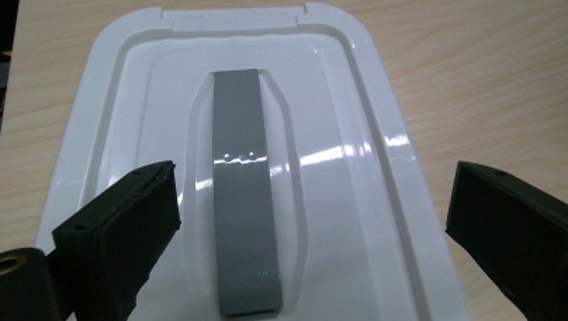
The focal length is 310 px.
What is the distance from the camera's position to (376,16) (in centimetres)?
21.9

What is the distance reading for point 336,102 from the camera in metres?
0.178

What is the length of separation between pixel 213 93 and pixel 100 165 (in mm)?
69

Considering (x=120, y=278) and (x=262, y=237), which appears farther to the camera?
(x=262, y=237)

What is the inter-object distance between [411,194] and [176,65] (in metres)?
0.151

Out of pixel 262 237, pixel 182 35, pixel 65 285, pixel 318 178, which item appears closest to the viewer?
pixel 65 285

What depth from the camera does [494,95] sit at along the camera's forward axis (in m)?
0.188

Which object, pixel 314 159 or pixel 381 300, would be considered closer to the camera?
pixel 381 300

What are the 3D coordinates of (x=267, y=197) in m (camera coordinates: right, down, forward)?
(-0.007, 0.017, 0.136)

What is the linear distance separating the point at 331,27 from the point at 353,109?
62 mm

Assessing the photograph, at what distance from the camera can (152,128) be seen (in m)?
0.163

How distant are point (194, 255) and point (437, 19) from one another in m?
0.227

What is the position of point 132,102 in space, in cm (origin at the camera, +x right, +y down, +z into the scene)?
(-8.4, -3.2, 17.0)

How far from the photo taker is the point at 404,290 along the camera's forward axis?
5.26 inches

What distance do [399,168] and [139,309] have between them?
0.136 m

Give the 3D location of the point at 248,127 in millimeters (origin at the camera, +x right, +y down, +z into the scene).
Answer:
(-18, -16, 152)

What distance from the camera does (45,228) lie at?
0.134 m

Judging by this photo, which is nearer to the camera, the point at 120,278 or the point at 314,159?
the point at 120,278

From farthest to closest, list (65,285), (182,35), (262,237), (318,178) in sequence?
1. (182,35)
2. (318,178)
3. (262,237)
4. (65,285)

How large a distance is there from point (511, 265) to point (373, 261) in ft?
0.237

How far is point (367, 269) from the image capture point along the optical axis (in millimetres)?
137

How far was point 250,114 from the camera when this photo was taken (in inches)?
6.18

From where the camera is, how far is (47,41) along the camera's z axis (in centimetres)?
19.3
